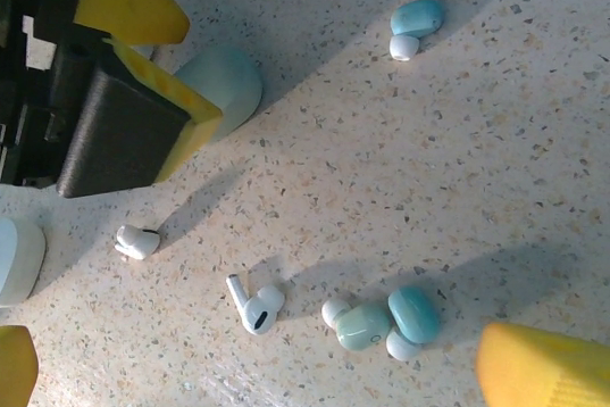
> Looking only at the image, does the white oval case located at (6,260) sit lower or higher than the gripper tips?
The white oval case located at (6,260) is higher in the image.
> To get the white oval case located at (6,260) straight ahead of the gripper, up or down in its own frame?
Move the gripper down.
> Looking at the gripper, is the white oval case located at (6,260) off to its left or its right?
Left!
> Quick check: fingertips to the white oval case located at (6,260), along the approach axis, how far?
I'd say 162 millimetres.
